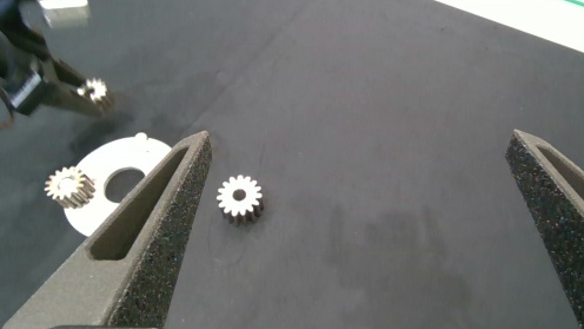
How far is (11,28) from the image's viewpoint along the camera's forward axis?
385 mm

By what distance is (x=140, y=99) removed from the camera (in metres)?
0.56

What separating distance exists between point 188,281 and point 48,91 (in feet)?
0.81

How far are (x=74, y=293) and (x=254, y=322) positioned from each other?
35.5cm

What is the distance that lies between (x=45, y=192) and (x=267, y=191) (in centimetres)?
26.8

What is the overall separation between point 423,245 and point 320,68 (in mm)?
304

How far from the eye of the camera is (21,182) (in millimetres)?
495

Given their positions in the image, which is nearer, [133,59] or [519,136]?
[519,136]

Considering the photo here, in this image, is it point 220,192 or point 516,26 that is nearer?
point 220,192

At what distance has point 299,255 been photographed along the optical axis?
43.6 centimetres

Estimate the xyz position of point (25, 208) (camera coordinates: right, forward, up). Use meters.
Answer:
(-0.313, 0.477, -0.051)

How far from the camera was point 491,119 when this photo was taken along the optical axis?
529mm

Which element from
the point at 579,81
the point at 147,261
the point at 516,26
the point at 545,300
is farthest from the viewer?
the point at 516,26

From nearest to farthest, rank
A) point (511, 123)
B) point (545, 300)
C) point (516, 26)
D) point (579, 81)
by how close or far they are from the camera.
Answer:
point (545, 300) < point (511, 123) < point (579, 81) < point (516, 26)

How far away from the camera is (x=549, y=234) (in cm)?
9.6

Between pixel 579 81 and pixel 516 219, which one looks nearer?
pixel 516 219

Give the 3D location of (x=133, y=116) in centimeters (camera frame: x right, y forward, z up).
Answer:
(-21.6, 54.3, 6.6)

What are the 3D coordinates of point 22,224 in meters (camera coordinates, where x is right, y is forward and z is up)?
(-0.308, 0.466, -0.069)

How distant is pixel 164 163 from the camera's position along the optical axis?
109mm

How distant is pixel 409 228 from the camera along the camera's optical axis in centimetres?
44.8

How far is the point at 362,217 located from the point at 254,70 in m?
0.28

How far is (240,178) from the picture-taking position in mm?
459

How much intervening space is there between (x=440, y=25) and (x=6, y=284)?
2.287 feet
